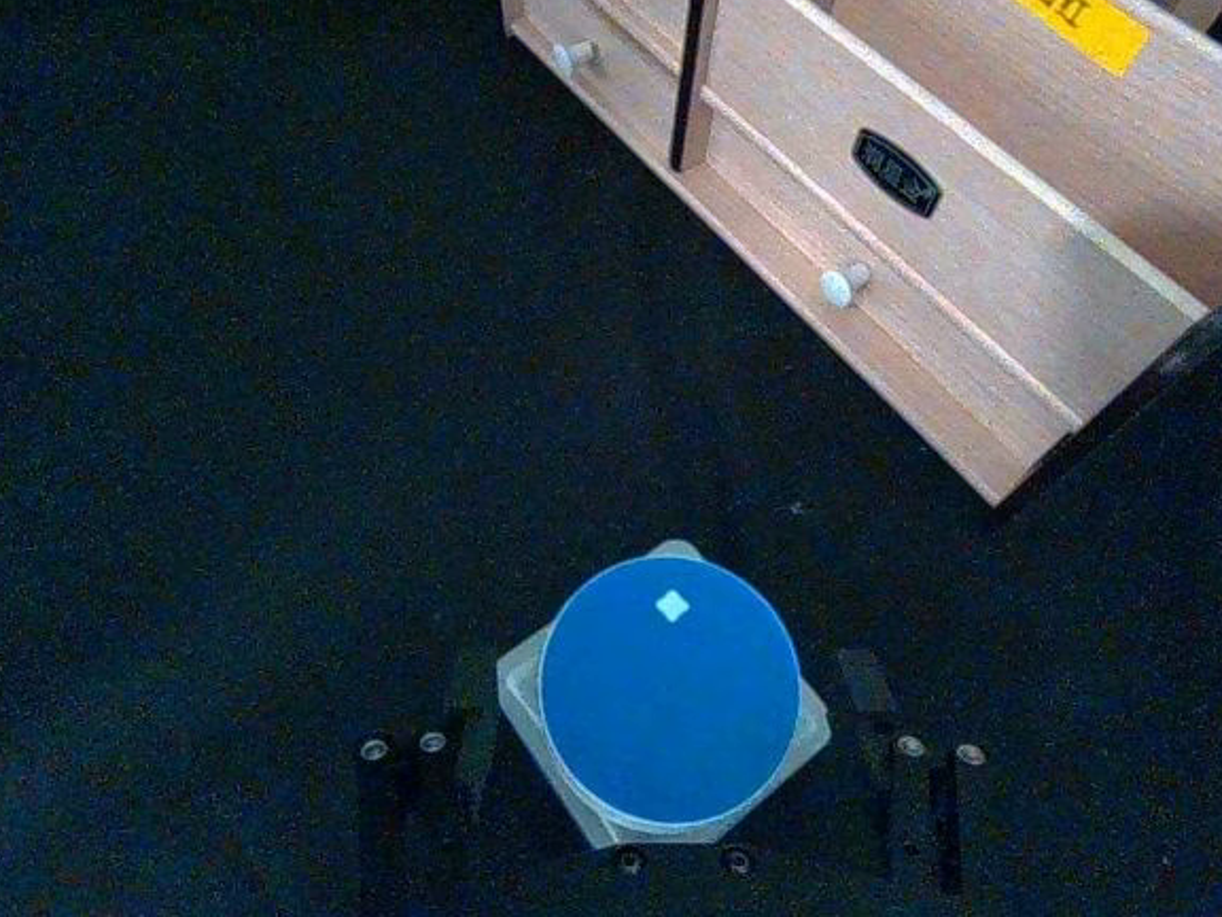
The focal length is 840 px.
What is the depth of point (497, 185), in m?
0.310
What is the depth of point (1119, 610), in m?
0.240
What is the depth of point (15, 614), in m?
0.226
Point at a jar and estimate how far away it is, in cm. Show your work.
Position in the image: (669, 690)
Edges: (584, 584), (744, 819)
Apparent size = √((744 − 584)² + (819 − 584)²) = 284 px
Actual size ≈ 5.6 cm
Distance from the camera = focal length × actual size / apparent size = 840 × 5.6 / 284 = 16.6 cm
